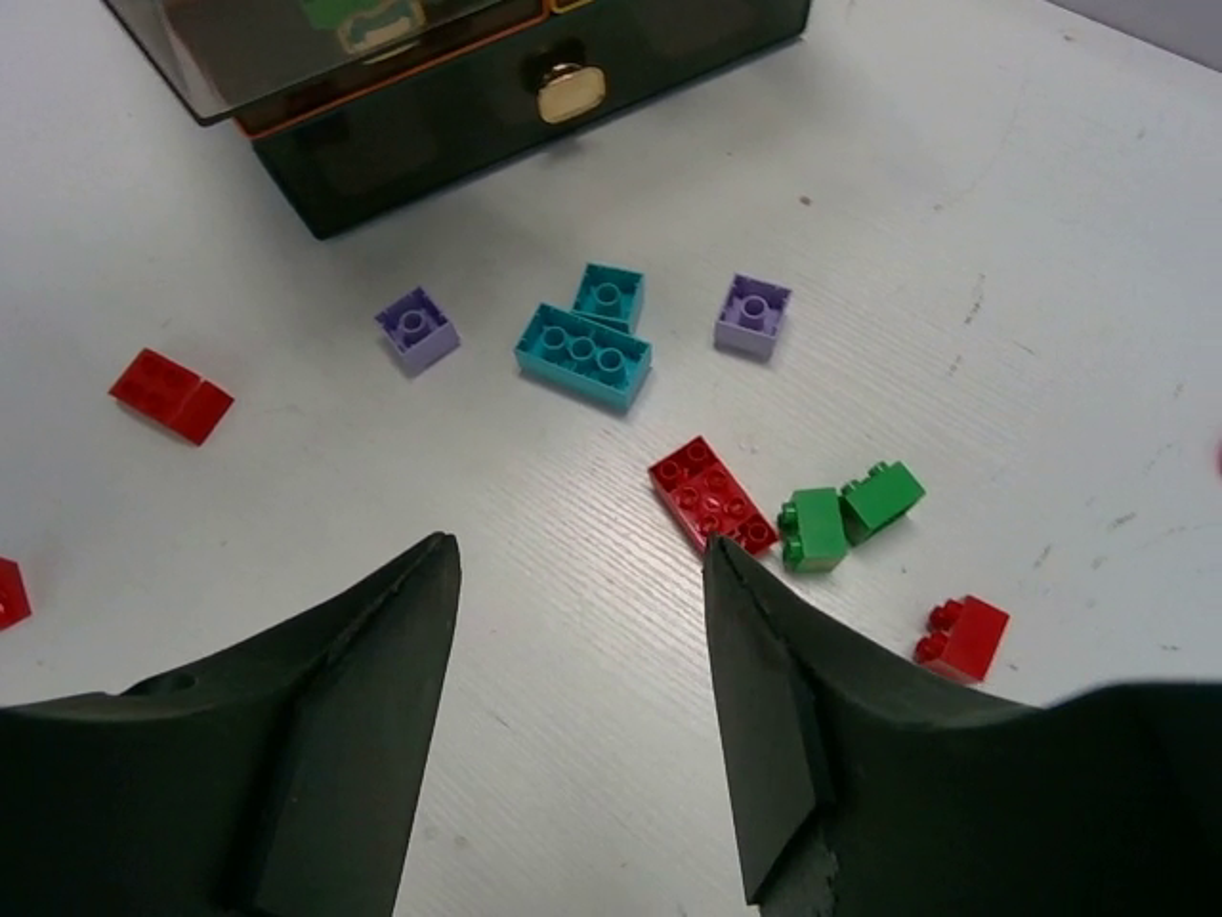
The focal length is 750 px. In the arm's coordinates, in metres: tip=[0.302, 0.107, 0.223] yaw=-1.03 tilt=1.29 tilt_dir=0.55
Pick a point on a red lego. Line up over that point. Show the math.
Red lego: pixel (701, 495)
Where the gripper would land: (625, 683)
Offset right in the picture ~ 0.037 m
Offset up in the picture ~ 0.083 m
Picture right, in the arm's axes = (cos(yaw), sin(yaw)) = (cos(-1.03), sin(-1.03)) = (0.515, -0.857)
Picture up, in the arm's axes = (-sin(yaw), cos(yaw)) = (0.857, 0.515)
Move = offset right * picture right + offset up * picture up = 0.037 * (0.515, -0.857) + 0.083 * (0.857, 0.515) = (0.090, 0.011) m
Goal = tip + move = (0.302, 0.107) + (0.090, 0.011) = (0.392, 0.118) m
Length of the move = sqrt(0.090**2 + 0.011**2) = 0.091 m
Lined up to begin with (within 0.02 m)? 0.091 >= 0.02, so no
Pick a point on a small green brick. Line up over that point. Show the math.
Small green brick: pixel (812, 526)
Where the gripper would land: (625, 683)
Offset right in the picture ~ 0.084 m
Offset up in the picture ~ 0.063 m
Picture right, in the arm's axes = (cos(yaw), sin(yaw)) = (cos(-1.03), sin(-1.03)) = (0.515, -0.857)
Picture up, in the arm's axes = (-sin(yaw), cos(yaw)) = (0.857, 0.515)
Move = offset right * picture right + offset up * picture up = 0.084 * (0.515, -0.857) + 0.063 * (0.857, 0.515) = (0.097, -0.040) m
Goal = tip + move = (0.302, 0.107) + (0.097, -0.040) = (0.399, 0.067) m
Length of the move = sqrt(0.097**2 + (-0.040)**2) = 0.105 m
Lined up to begin with (within 0.02 m)? 0.105 >= 0.02, so no
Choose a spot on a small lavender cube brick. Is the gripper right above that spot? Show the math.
Small lavender cube brick: pixel (422, 335)
Where the gripper would land: (625, 683)
Offset right in the picture ~ -0.106 m
Offset up in the picture ~ 0.177 m
Picture right, in the arm's axes = (cos(yaw), sin(yaw)) = (cos(-1.03), sin(-1.03)) = (0.515, -0.857)
Picture up, in the arm's axes = (-sin(yaw), cos(yaw)) = (0.857, 0.515)
Move = offset right * picture right + offset up * picture up = -0.106 * (0.515, -0.857) + 0.177 * (0.857, 0.515) = (0.097, 0.182) m
Goal = tip + move = (0.302, 0.107) + (0.097, 0.182) = (0.399, 0.289) m
Length of the move = sqrt(0.097**2 + 0.182**2) = 0.206 m
Lined up (within 0.02 m)? 0.206 >= 0.02, so no
